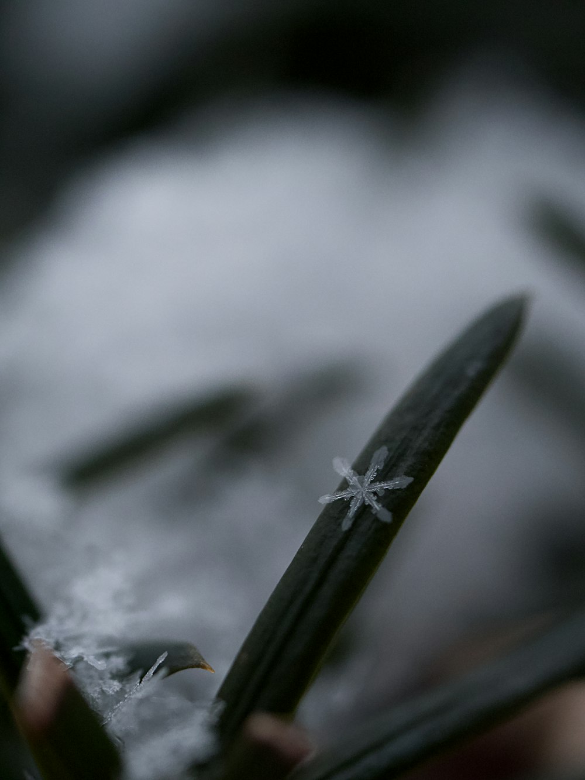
- Before I do anything, I need to know how wide the dark green leaf near (367, 538) is.
- 0.2 centimetres
- What's the distance from my viewpoint to the dark green leaf near (367, 538)?
- 3.2 centimetres
- What's the distance to the snowflake near (364, 487) from the camera position?
- 3.3 centimetres
